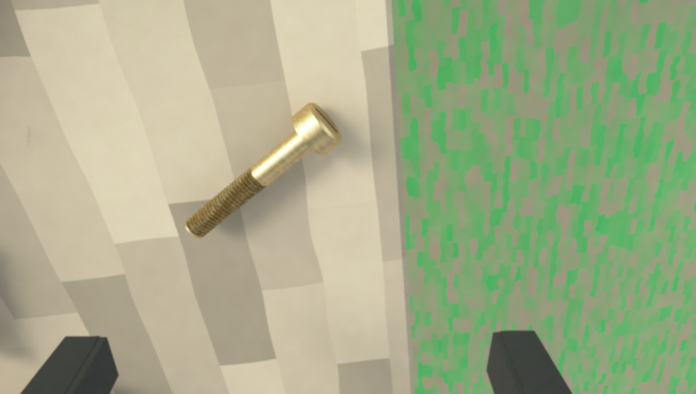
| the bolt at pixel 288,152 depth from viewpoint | 0.147 meters |
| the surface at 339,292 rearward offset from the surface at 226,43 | 0.046 meters |
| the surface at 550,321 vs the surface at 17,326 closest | The surface at 17,326 |
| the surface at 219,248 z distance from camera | 0.175 meters |
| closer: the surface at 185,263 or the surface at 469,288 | The surface at 185,263 |
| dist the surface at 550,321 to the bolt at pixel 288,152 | 1.075 meters |
